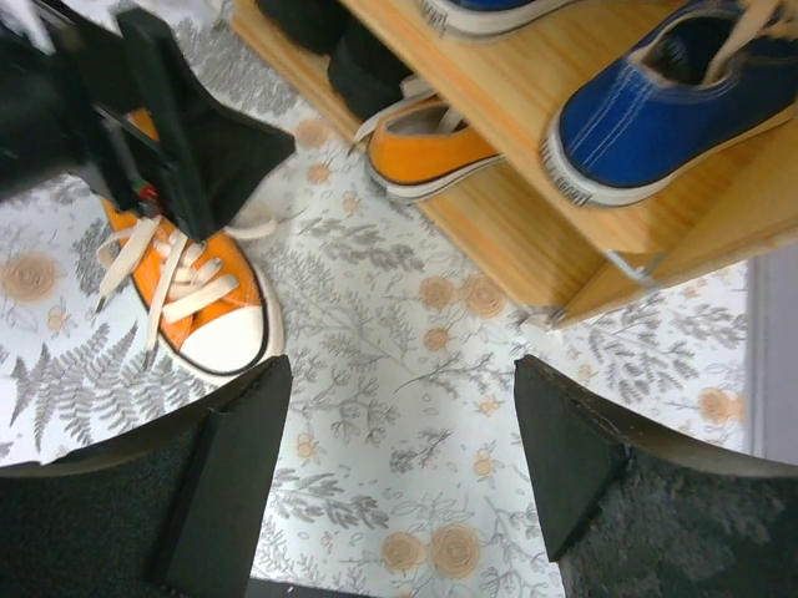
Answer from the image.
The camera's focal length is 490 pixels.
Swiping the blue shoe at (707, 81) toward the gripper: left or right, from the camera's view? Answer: Left
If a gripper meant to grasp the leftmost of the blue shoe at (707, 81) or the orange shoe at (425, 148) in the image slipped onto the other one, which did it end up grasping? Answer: The blue shoe
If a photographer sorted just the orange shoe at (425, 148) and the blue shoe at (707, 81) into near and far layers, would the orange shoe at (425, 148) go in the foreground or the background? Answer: The background
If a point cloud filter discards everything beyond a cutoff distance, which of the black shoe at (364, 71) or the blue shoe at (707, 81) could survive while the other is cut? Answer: The blue shoe
